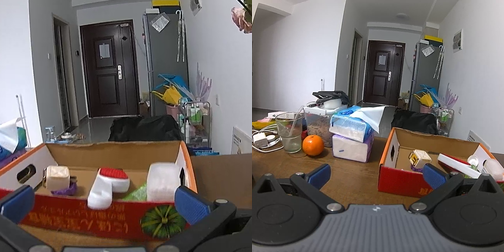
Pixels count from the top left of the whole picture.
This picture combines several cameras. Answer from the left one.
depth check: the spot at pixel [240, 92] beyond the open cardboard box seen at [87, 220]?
Yes

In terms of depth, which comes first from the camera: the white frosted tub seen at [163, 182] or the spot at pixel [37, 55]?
The white frosted tub seen at [163, 182]

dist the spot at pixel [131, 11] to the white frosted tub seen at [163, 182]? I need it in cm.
474.9 cm

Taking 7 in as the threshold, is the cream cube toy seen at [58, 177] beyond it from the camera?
Yes

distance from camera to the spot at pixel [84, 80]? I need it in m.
4.739 m

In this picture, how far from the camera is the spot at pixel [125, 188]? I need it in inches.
12.8 in

